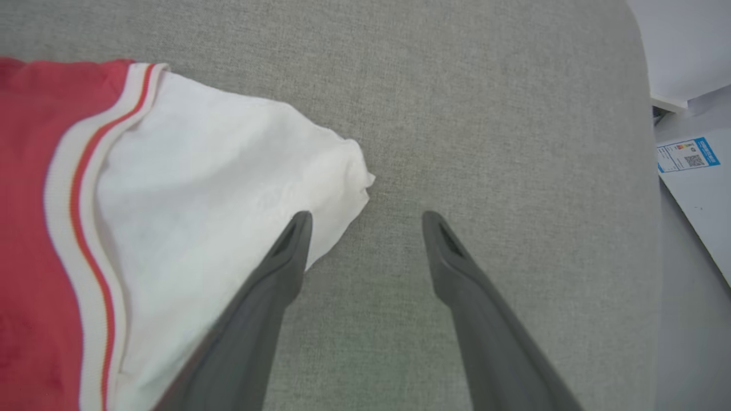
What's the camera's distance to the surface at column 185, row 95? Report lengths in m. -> 0.127
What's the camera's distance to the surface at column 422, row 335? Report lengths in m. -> 0.148
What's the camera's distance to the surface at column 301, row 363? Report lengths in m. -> 0.134
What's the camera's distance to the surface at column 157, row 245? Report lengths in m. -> 0.119
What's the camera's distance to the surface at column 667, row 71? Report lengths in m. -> 0.520
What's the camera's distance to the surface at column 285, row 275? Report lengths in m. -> 0.080
